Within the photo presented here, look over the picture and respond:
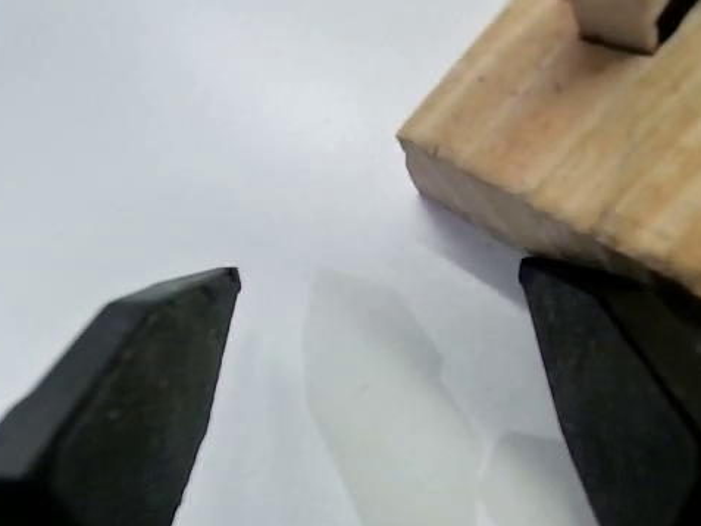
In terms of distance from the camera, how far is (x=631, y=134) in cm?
7.6

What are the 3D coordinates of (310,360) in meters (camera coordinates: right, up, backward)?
(-0.011, -0.027, -0.121)

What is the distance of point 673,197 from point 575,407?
3.6 centimetres

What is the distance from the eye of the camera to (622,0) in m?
0.072

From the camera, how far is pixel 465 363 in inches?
4.16

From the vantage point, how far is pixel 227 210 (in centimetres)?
15.4

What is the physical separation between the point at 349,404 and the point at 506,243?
56mm

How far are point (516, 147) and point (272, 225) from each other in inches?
3.22

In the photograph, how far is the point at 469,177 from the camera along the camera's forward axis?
0.307ft

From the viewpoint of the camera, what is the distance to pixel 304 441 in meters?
0.113

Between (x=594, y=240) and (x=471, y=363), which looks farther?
(x=471, y=363)

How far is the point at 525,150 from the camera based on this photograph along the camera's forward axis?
85 millimetres

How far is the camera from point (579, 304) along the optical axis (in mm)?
70

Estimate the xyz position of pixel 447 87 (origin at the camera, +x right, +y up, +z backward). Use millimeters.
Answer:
(23, 41, -103)

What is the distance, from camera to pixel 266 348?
12.7 cm

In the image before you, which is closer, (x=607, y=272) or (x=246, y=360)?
(x=607, y=272)

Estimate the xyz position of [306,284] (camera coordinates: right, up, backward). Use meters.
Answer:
(-0.013, -0.006, -0.131)

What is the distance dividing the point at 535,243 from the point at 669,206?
28 millimetres

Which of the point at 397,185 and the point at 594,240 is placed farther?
the point at 397,185

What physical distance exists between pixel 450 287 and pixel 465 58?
0.055 m

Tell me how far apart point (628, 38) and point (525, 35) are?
0.076 feet
